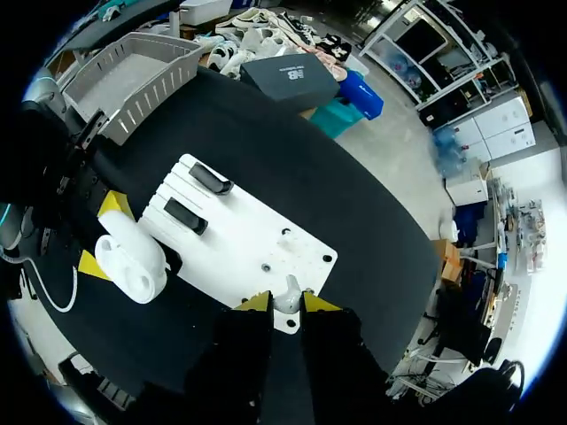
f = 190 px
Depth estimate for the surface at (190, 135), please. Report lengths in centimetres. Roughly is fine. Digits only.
26

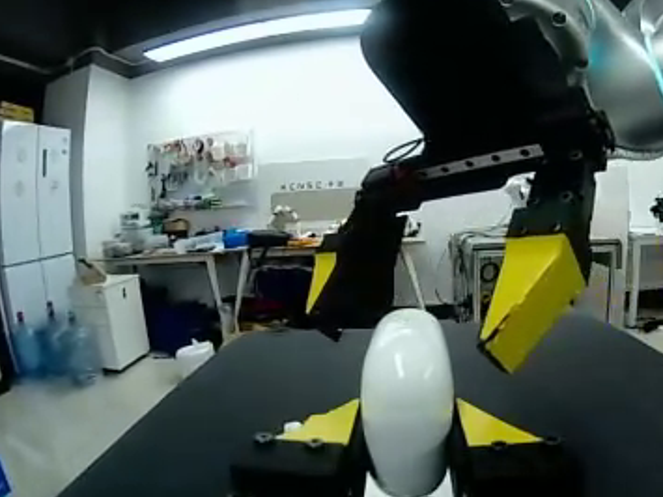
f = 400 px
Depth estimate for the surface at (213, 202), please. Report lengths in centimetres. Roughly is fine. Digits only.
336

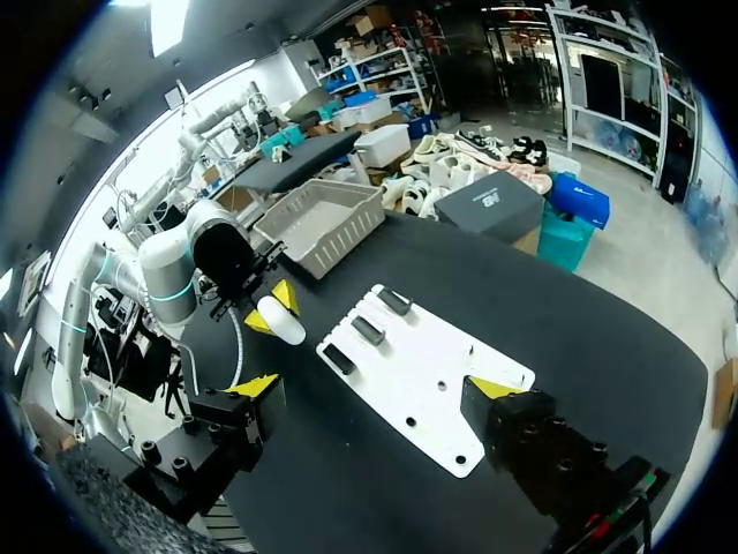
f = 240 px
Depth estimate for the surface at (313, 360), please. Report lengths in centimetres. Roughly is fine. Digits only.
39

